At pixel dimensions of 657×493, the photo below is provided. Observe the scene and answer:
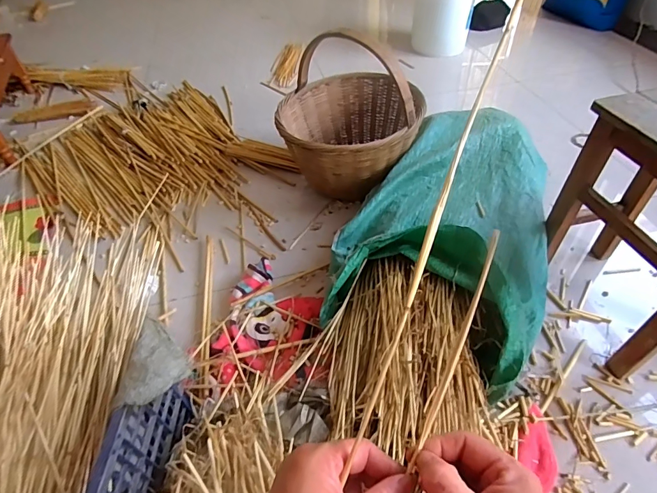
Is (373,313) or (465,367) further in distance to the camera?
(373,313)

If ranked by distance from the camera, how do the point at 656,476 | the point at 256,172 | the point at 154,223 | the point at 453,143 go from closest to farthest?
the point at 656,476, the point at 453,143, the point at 154,223, the point at 256,172

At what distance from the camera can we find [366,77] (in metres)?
1.29

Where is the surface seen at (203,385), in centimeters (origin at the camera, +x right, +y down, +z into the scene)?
(-25.5, 28.4, 83.0)

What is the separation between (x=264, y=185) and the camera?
4.274ft

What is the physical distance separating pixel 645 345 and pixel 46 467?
0.99 m

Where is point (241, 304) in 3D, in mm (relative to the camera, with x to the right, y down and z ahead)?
(-207, 137, 959)

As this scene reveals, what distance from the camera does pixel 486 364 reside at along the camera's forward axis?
2.505 feet

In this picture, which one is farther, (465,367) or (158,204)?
(158,204)

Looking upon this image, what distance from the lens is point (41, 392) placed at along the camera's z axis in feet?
1.88

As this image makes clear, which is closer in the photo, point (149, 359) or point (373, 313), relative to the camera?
point (149, 359)

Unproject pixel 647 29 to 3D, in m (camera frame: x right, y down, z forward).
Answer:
(1.723, -1.170, 2.088)

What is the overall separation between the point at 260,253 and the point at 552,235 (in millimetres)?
726

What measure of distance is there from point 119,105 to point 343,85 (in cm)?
103.4

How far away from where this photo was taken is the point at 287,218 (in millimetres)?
1198

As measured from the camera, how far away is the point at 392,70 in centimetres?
95.7

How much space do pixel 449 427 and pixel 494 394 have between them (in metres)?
0.11

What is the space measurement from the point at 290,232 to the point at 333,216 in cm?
13.6

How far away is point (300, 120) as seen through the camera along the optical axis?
4.178 ft

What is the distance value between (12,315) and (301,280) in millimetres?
569

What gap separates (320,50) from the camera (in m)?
1.86

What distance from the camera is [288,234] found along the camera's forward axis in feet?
3.75

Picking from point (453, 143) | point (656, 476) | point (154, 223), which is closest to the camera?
point (656, 476)
